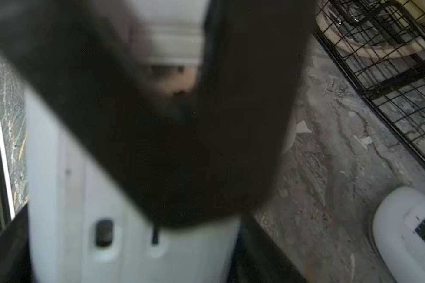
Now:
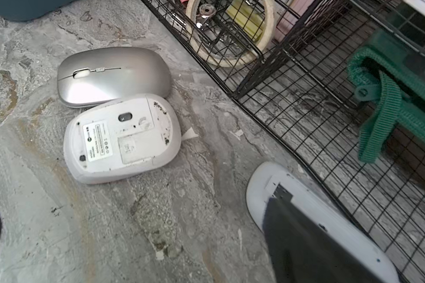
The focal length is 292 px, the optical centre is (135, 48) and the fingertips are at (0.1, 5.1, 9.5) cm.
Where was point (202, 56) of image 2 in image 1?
[331, 38]
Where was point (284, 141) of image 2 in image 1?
out of view
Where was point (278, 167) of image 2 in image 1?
[424, 199]
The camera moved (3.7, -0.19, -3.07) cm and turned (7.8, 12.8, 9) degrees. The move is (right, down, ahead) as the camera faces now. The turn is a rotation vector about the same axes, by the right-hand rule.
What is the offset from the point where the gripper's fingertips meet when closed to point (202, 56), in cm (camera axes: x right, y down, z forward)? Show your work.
In image 1: (331, 38)
Lens distortion: small
Corrected for the turn = (331, 38) rotated by (-7.8, -12.8, -9) degrees = (247, 54)
Shift in x = 247 - 202 = 45 px
Pixels from centre = 247 - 135 = 112 px
Depth = (focal length · move right - pixels from centre · move ahead) / shift = (292 · 3.7 - 112 · (-3.07)) / 45 = (1080.4 - (-343.84)) / 45 = 1424.24 / 45 = 31.6 cm
Right of the camera = (x - centre x) · depth / focal length = (202 - 135) · 31.6 / 292 = 7.3 cm
Down from the camera = (y - centre y) · depth / focal length = (56 - 48) · 31.6 / 292 = 0.9 cm
Offset = (right, down, depth) - fingertips = (7.3, 0.9, 31.6) - (0.1, 5.1, 9.5) = (7.2, -4.2, 22.1) cm
Between the fingers? no
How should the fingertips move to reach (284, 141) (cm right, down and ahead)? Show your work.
In image 1: out of view, so can't triangulate
Depth by eye ≈ 26.8 cm
Right of the camera ≈ 13.8 cm
Down from the camera ≈ 8.0 cm
Offset = (right, down, depth) - fingertips = (13.8, 8.0, 26.8) - (0.1, 5.1, 9.5) = (13.7, 2.9, 17.3) cm
Between the fingers? no
